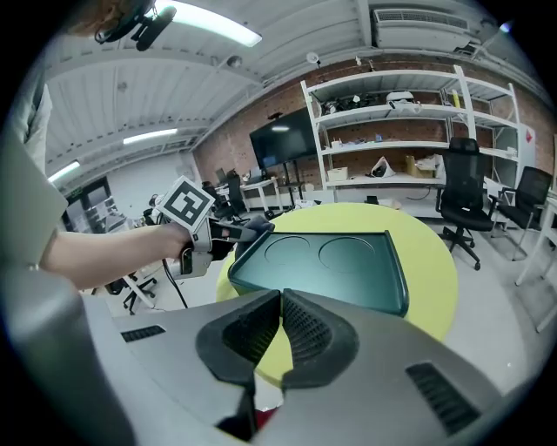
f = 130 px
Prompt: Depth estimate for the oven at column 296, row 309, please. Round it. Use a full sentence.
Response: I'd need a view that shows the oven, and this one doesn't.

Prompt: From where the camera sits, does the box at column 326, row 261 lie nearer than the surface at column 200, row 140? (Y/N)
Response: Y

